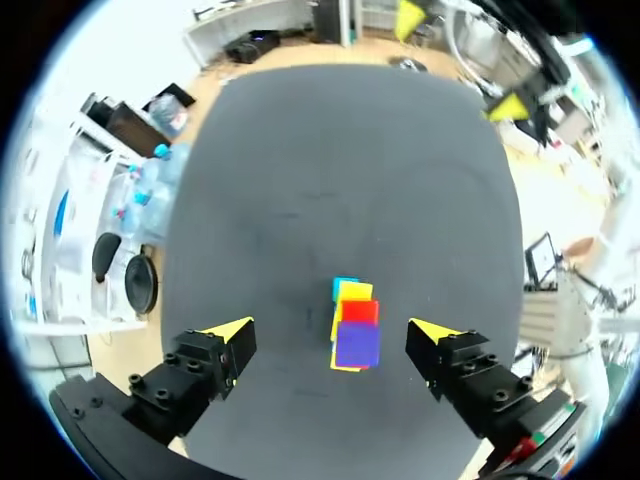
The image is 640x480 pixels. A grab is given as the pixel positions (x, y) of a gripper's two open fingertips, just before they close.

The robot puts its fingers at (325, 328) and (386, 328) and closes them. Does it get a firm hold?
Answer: Yes

